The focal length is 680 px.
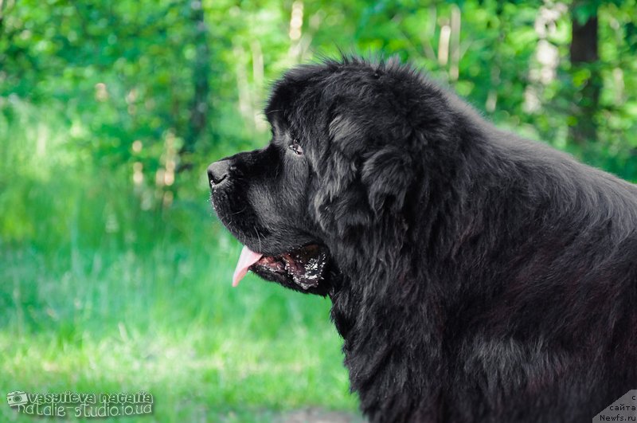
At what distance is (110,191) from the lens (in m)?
6.45

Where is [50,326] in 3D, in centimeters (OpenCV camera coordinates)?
(-188, 81, 474)

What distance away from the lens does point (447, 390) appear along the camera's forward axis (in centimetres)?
230

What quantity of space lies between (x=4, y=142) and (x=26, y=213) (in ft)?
2.77

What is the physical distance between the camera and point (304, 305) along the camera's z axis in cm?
588

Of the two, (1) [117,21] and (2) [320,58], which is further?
(1) [117,21]

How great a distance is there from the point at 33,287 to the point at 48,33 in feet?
7.33

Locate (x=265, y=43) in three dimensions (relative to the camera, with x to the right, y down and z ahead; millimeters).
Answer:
(-849, -2694, 10828)

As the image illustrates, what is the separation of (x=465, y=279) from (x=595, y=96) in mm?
4477

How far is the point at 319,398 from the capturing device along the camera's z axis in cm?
429

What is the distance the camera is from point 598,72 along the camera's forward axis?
594cm

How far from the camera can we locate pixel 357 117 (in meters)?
2.37

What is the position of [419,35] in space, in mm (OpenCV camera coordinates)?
(1235, -2158, 8281)

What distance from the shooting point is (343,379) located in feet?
15.1

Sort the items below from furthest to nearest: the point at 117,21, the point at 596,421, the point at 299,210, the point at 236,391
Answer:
the point at 117,21
the point at 236,391
the point at 299,210
the point at 596,421

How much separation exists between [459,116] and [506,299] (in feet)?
2.18

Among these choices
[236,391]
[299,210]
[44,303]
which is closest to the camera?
[299,210]

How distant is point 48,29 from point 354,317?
4.57 meters

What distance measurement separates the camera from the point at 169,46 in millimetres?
6637

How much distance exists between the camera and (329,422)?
4.03 metres

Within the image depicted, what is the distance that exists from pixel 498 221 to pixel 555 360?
48cm

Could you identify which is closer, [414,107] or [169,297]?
[414,107]
